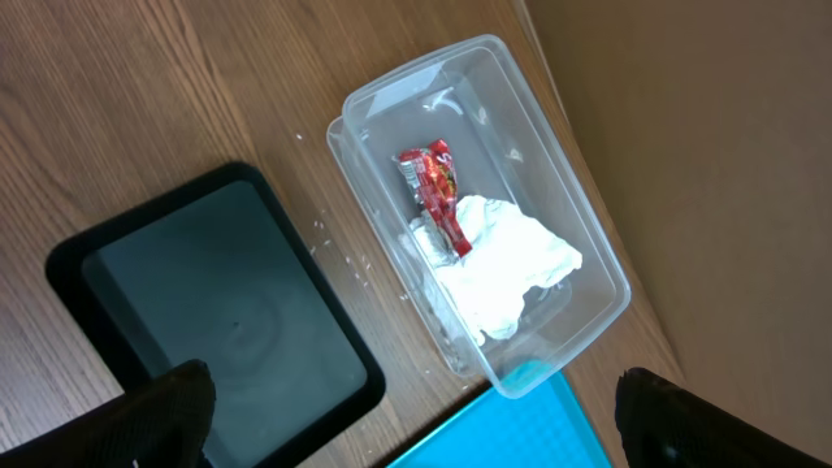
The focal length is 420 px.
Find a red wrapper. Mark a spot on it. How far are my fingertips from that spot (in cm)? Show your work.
Where the fingertips would meet: pixel (413, 385), depth ≈ 9.5 cm
Red wrapper: pixel (425, 163), depth ≈ 46.4 cm
Ahead = object depth - fingertip depth = 46.4 - 9.5 = 36.9 cm
Right of the fingertips ≈ 0.9 cm
Down from the fingertips ≈ -11.3 cm
Total distance = √(ahead² + right² + down²) = √(36.9² + 0.9² + (-11.3)²) = 38.6 cm
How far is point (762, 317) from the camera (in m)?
0.458
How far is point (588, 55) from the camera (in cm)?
51.6
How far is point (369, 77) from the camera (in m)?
0.481
